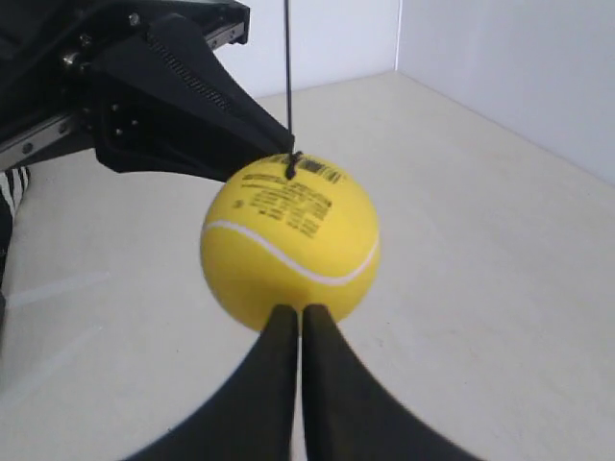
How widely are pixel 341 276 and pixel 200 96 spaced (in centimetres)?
8.4

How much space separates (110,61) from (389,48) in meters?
0.870

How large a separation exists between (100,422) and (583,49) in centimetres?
64.5

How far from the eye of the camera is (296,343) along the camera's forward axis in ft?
0.313

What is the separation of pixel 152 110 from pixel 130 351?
30.0 centimetres

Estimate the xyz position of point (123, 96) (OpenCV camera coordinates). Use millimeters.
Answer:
(-64, -40, 167)

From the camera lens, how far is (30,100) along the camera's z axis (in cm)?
16.6

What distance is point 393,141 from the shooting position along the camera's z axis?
723mm

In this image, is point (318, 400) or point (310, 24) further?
point (310, 24)

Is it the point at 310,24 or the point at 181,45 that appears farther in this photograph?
the point at 310,24

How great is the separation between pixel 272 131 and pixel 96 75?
0.203 feet

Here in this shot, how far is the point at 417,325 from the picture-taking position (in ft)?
1.371

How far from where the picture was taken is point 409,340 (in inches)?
15.91

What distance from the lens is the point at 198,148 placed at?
180mm

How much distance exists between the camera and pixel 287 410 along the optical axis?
74 mm

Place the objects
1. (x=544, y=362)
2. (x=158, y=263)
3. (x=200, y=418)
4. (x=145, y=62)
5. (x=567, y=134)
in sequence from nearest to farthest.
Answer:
(x=200, y=418) < (x=145, y=62) < (x=544, y=362) < (x=158, y=263) < (x=567, y=134)

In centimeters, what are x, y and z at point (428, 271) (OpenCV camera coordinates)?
(12.2, 6.2, 47.5)

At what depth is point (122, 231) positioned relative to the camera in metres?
0.554

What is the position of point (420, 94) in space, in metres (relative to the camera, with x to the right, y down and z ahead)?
(0.212, -0.214, 0.881)

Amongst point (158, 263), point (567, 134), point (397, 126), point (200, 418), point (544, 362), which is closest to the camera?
point (200, 418)

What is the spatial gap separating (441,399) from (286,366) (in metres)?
0.312

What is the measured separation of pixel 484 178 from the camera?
0.621 m
